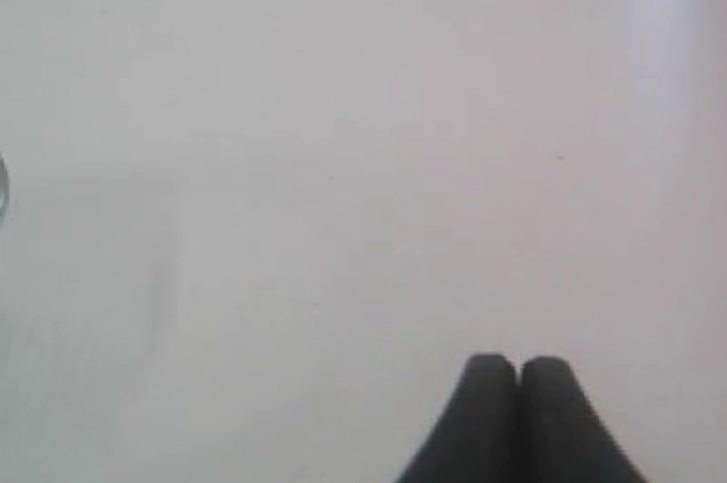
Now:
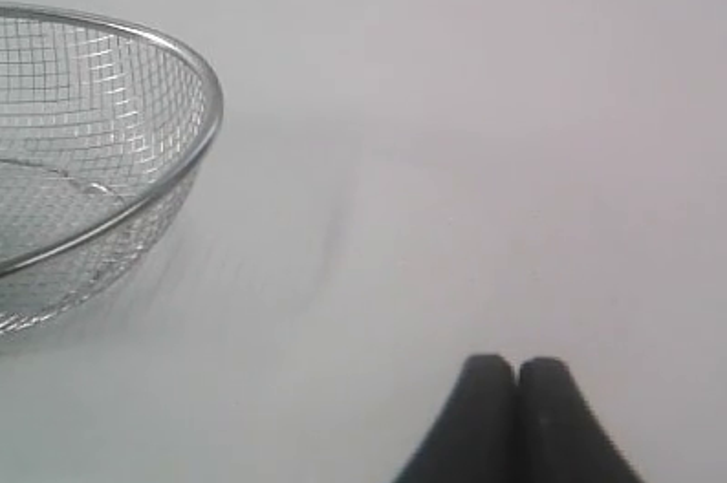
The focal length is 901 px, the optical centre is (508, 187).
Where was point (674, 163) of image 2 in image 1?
[502, 150]
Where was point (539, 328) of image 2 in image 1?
[386, 340]
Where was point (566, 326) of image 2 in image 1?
[413, 333]
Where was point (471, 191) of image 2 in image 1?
[303, 216]
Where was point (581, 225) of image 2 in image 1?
[417, 229]
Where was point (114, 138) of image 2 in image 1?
out of view
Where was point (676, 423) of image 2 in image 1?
hidden
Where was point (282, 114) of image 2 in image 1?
[94, 174]
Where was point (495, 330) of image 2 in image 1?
[341, 352]
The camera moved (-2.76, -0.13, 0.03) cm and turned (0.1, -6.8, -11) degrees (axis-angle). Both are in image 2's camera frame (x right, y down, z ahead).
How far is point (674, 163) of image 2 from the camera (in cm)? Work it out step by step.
Same point in image 1: (502, 150)
Lens distortion: small
With the camera's turn undone = (502, 150) rotated by (-0.1, 6.8, 11) degrees = (616, 161)
Parallax in x = 616 - 674 = -58 px
Pixels from centre = 616 - 508 = 108 px
Depth = (focal length * move right - pixels from centre * move ahead) / parallax = (901 * (-2.76) - 108 * 0.03) / (-58) = (-2486.76 - 3.24) / (-58) = -2490 / (-58) = 42.9 cm
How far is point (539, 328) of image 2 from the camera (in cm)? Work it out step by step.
Same point in image 1: (386, 340)
Lens distortion: small
With the camera's turn undone = (386, 340) rotated by (-0.1, 6.8, 11) degrees = (466, 324)
Parallax in x = 466 - 539 = -73 px
Pixels from centre = 466 - 508 = -42 px
Depth = (focal length * move right - pixels from centre * move ahead) / parallax = (901 * (-2.76) - (-42) * 0.03) / (-73) = (-2486.76 - (-1.26)) / (-73) = -2485.5 / (-73) = 34.0 cm
